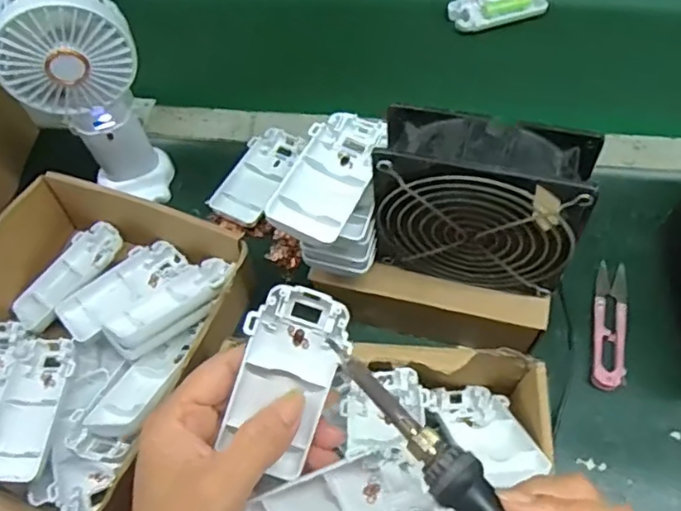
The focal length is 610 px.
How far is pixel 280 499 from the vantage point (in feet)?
0.998

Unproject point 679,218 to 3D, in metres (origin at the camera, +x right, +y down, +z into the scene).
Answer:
(0.249, -0.027, 0.443)

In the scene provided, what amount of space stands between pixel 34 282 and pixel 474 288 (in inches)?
13.13

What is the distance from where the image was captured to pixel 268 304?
29.4 centimetres

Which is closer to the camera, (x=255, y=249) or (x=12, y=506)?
(x=12, y=506)

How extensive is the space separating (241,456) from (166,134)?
0.368 m

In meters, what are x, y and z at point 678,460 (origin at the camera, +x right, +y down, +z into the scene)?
(0.223, 0.136, 0.399)

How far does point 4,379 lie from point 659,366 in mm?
460

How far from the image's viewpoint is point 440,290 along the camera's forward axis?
1.366 ft

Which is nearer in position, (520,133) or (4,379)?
(520,133)

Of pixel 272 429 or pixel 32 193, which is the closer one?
pixel 272 429

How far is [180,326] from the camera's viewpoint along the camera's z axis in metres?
0.417

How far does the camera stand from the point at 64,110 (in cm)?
43.0

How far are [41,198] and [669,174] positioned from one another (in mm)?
500

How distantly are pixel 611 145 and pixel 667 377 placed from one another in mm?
201

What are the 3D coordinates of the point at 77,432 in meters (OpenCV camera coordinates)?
(-0.161, 0.108, 0.371)

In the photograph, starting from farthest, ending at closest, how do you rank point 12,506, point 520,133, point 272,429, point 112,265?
point 112,265, point 12,506, point 520,133, point 272,429

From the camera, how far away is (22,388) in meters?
0.416

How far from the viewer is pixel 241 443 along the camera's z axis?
27.8cm

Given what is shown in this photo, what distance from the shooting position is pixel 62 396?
1.343 ft

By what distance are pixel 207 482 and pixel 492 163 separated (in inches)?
8.18

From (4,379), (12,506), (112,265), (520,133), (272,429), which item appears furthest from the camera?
(112,265)

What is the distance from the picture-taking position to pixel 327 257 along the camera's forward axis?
1.309 ft
